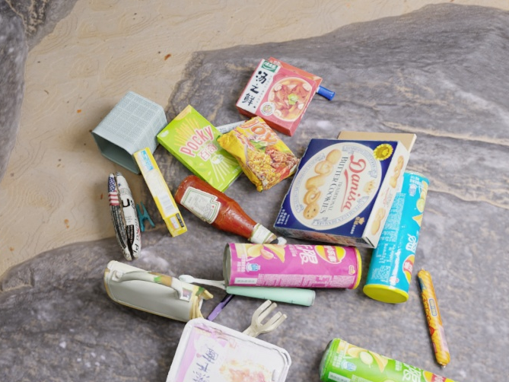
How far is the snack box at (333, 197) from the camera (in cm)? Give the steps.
Endpoints: (274, 228), (407, 147)
Actual size ≈ 25.8 cm
Size in pixels = √((407 − 274)² + (228 − 147)²) = 156 px
Focal length ≈ 700 px
Distance from the camera = focal length × actual size ÷ size in pixels = 700 × 25.8 ÷ 156 = 115.8 cm
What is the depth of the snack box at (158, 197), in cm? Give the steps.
Endpoints: (139, 150), (180, 234)
Actual size ≈ 16.2 cm
Size in pixels = √((180 − 139)² + (234 − 150)²) = 93 px
Distance from the camera = focal length × actual size ÷ size in pixels = 700 × 16.2 ÷ 93 = 121.9 cm
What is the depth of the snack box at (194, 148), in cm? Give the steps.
Endpoints: (170, 121), (236, 178)
Actual size ≈ 15.6 cm
Size in pixels = √((236 − 170)² + (178 − 121)²) = 87 px
Distance from the camera = focal length × actual size ÷ size in pixels = 700 × 15.6 ÷ 87 = 125.5 cm
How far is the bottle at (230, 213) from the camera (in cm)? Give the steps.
Endpoints: (183, 179), (282, 244)
Actual size ≈ 20.2 cm
Size in pixels = √((282 − 183)² + (244 − 179)²) = 118 px
Distance from the camera = focal length × actual size ÷ size in pixels = 700 × 20.2 ÷ 118 = 119.8 cm
